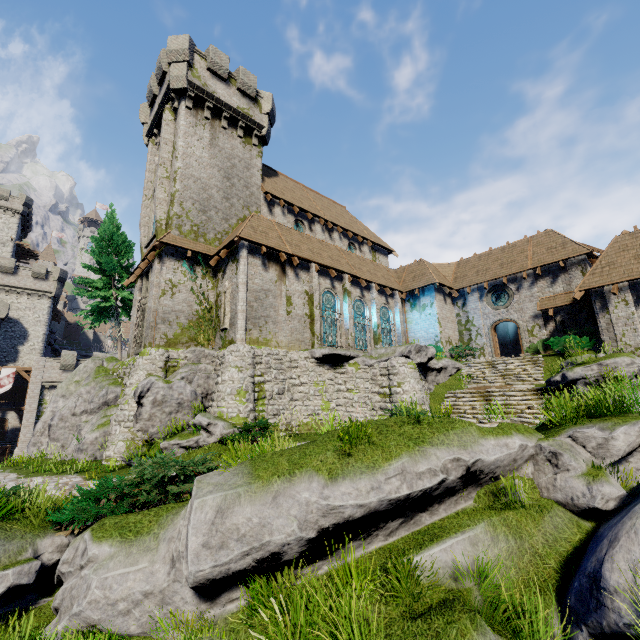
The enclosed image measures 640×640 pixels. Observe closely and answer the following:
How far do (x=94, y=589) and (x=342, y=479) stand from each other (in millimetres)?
4575

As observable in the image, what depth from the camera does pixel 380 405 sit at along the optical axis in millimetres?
16297

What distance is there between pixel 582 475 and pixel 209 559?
21.6 ft

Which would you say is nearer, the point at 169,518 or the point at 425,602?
the point at 425,602

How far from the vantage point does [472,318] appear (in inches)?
993

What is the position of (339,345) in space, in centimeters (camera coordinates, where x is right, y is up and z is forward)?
(127, -167, 2091)

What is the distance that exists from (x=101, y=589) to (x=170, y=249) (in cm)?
1570

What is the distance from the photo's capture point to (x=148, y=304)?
17766 millimetres

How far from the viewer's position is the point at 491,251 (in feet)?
86.6

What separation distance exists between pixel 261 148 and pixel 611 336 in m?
25.1

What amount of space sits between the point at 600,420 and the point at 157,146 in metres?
27.6

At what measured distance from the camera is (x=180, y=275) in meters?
17.9

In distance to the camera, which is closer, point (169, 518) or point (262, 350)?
point (169, 518)

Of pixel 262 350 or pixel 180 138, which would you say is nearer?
pixel 262 350

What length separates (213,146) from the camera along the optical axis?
2112cm

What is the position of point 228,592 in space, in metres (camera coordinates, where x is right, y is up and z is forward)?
(-1.55, -4.61, 5.41)

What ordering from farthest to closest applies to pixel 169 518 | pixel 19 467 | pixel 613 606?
pixel 19 467 → pixel 169 518 → pixel 613 606

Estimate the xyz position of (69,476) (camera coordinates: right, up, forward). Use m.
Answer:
(-8.68, -5.42, 11.09)

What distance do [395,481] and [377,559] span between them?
1.39 metres

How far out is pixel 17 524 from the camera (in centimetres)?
650

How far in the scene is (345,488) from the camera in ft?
17.6

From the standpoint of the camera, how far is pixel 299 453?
6.29 metres

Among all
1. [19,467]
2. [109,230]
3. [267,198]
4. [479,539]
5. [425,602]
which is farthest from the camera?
[109,230]
